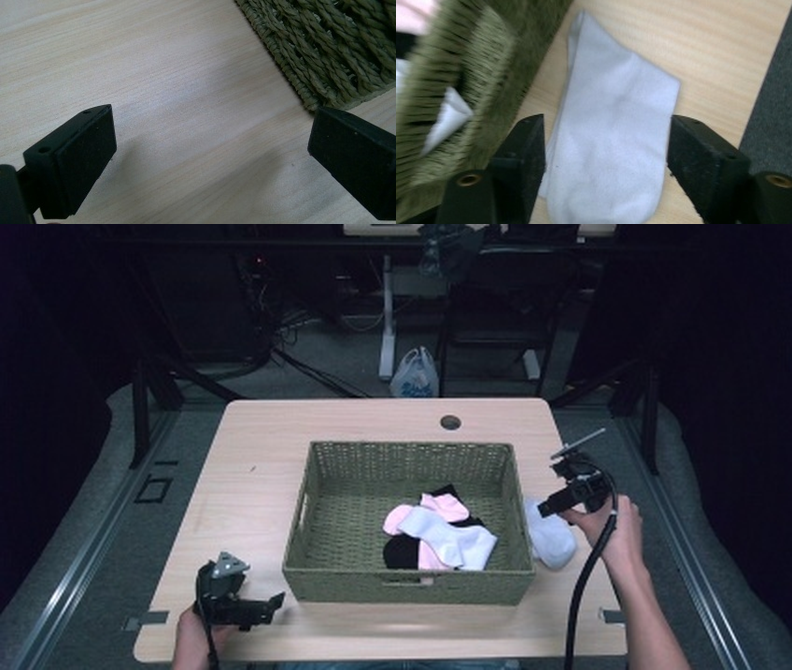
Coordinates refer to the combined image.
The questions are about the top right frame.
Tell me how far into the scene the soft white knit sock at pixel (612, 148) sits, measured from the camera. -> 195mm.
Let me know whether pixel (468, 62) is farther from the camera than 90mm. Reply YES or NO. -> YES.
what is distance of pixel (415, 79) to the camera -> 75mm.
